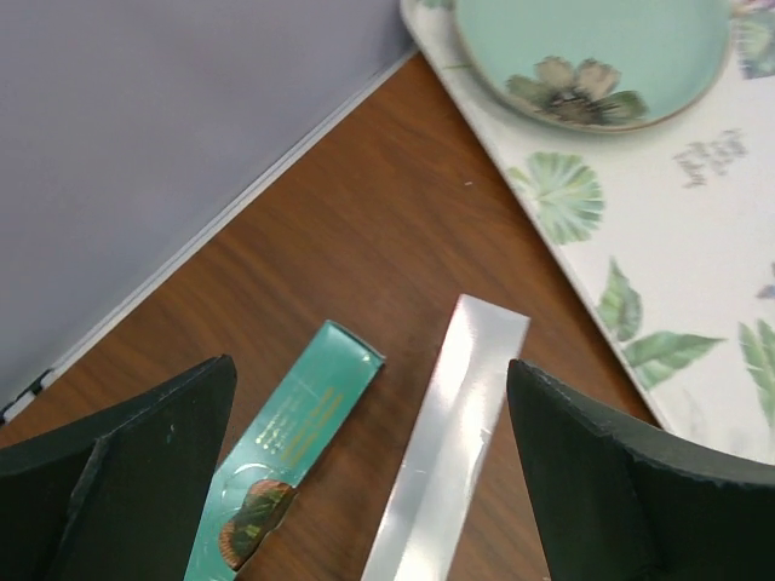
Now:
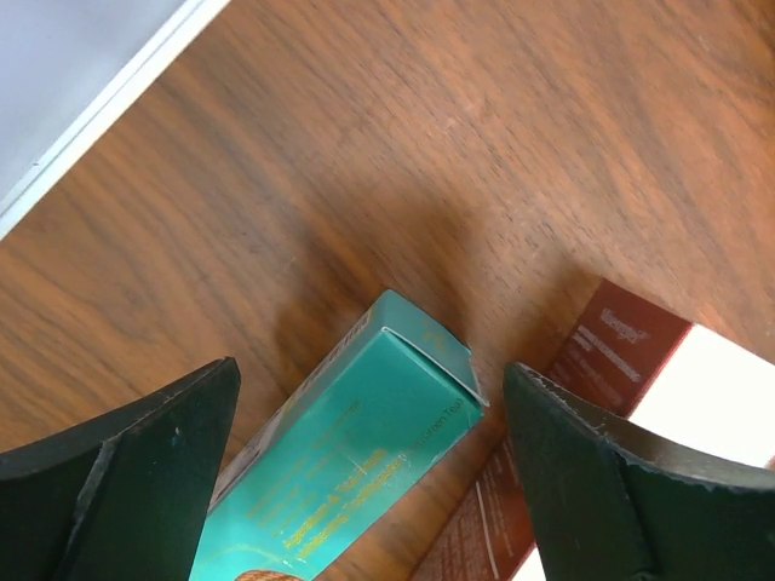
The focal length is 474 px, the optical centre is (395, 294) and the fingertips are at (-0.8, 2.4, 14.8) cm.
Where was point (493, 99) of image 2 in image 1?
[378, 233]
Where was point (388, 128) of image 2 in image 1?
[327, 251]
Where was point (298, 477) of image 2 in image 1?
[288, 410]
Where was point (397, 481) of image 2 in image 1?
[342, 406]
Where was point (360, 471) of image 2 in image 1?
[320, 402]
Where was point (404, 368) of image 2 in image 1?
[340, 342]
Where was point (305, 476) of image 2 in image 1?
[291, 408]
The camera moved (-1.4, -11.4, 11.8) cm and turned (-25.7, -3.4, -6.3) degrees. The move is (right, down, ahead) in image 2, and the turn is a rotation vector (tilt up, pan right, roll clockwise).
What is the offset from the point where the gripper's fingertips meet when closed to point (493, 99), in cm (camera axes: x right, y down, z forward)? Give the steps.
Same point in image 1: (378, 233)
Lens distortion: small
Without the rotation = (378, 233) rotated by (25.7, 3.4, 6.3) degrees = (427, -14)
Disparity in y = -14 − 99 = -113 px
Pixels from centre = -14 − 294 = -308 px
Depth = (focal length × move down − pixels from centre × move ahead) / disparity = (474 × (-11.4) − (-308) × 11.8) / (-113) = (-5403.6 − (-3634.4)) / (-113) = -1769.2 / (-113) = 15.7 cm
Right of the camera = (x − centre x) × depth / focal length = (493 − 395) × 15.7 / 474 = 3.2 cm
Down from the camera = (y − centre y) × depth / focal length = (99 − 294) × 15.7 / 474 = -6.5 cm
Offset = (right, down, depth) − fingertips = (3.2, -6.5, 15.7) − (-0.8, 2.4, 14.8) = (4.0, -8.9, 0.9) cm
Would closing now pinch that exact spot? no
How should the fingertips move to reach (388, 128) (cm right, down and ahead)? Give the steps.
Same point in image 1: (327, 251)
Lens distortion: small
Without the rotation = (327, 251) rotated by (25.7, 3.4, 6.3) degrees = (366, 5)
Disparity in y = 5 − 128 = -123 px
Pixels from centre = 5 − 294 = -289 px
Depth = (focal length × move down − pixels from centre × move ahead) / disparity = (474 × (-11.4) − (-289) × 11.8) / (-123) = (-5403.6 − (-3410.2)) / (-123) = -1993.4 / (-123) = 16.2 cm
Right of the camera = (x − centre x) × depth / focal length = (388 − 395) × 16.2 / 474 = -0.2 cm
Down from the camera = (y − centre y) × depth / focal length = (128 − 294) × 16.2 / 474 = -5.7 cm
Offset = (right, down, depth) − fingertips = (-0.2, -5.7, 16.2) − (-0.8, 2.4, 14.8) = (0.6, -8.1, 1.4) cm
Would closing now pinch that exact spot? no
